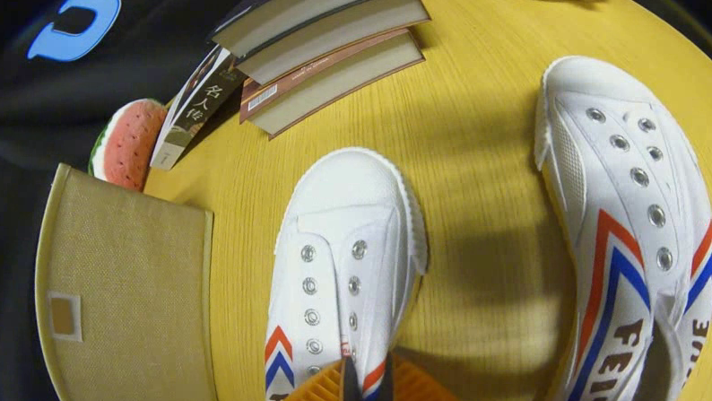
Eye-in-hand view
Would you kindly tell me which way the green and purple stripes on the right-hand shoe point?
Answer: Its stripes are red and blue, not green and purple.
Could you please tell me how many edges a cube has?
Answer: Twelve edges.
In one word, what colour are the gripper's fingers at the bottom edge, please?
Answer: Orange
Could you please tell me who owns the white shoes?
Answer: I can't tell from the photo.
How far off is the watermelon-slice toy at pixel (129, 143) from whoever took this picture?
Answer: 45.1 centimeters
